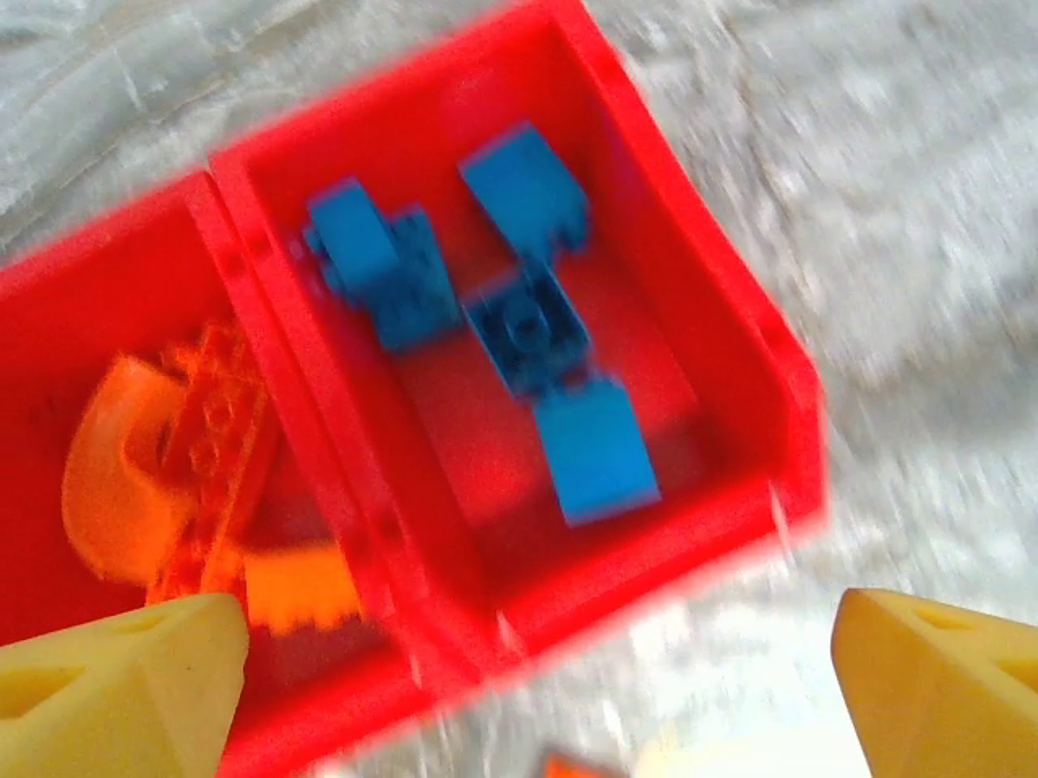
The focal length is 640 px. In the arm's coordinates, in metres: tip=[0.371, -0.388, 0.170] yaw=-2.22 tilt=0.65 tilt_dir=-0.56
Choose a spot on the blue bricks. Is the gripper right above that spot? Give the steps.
Blue bricks: pixel (527, 333)
Going straight down, the gripper lands at: (560, 573)
Gap right in the image ~ -0.010 m
Gap up in the image ~ 0.076 m
Image right, in the arm's axes = (cos(yaw), sin(yaw)) = (cos(-2.22), sin(-2.22)) = (-0.605, -0.797)
Image up, in the arm's axes = (-sin(yaw), cos(yaw)) = (0.797, -0.605)
Move = gap right * image right + gap up * image up = -0.010 * (-0.605, -0.797) + 0.076 * (0.797, -0.605) = (0.067, -0.038) m
Target = tip + move = (0.371, -0.388) + (0.067, -0.038) = (0.438, -0.426) m
Length of the move = sqrt(0.067**2 + (-0.038)**2) = 0.077 m
Lined up (within 0.02 m)? 0.077 >= 0.02, so no
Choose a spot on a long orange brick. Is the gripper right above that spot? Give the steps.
Long orange brick: pixel (219, 428)
Going straight down, the gripper lands at: (560, 573)
Gap right in the image ~ -0.123 m
Gap up in the image ~ 0.048 m
Image right, in the arm's axes = (cos(yaw), sin(yaw)) = (cos(-2.22), sin(-2.22)) = (-0.605, -0.797)
Image up, in the arm's axes = (-sin(yaw), cos(yaw)) = (0.797, -0.605)
Move = gap right * image right + gap up * image up = -0.123 * (-0.605, -0.797) + 0.048 * (0.797, -0.605) = (0.113, 0.069) m
Target = tip + move = (0.371, -0.388) + (0.113, 0.069) = (0.484, -0.319) m
Length of the move = sqrt(0.113**2 + 0.069**2) = 0.132 m
Lined up (within 0.02 m)? 0.132 >= 0.02, so no
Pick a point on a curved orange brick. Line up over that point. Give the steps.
Curved orange brick: pixel (102, 474)
Going straight down, the gripper lands at: (560, 573)
Gap right in the image ~ -0.159 m
Gap up in the image ~ 0.031 m
Image right, in the arm's axes = (cos(yaw), sin(yaw)) = (cos(-2.22), sin(-2.22)) = (-0.605, -0.797)
Image up, in the arm's axes = (-sin(yaw), cos(yaw)) = (0.797, -0.605)
Move = gap right * image right + gap up * image up = -0.159 * (-0.605, -0.797) + 0.031 * (0.797, -0.605) = (0.121, 0.108) m
Target = tip + move = (0.371, -0.388) + (0.121, 0.108) = (0.492, -0.280) m
Length of the move = sqrt(0.121**2 + 0.108**2) = 0.162 m
Already lined up (within 0.02 m)? 0.162 >= 0.02, so no
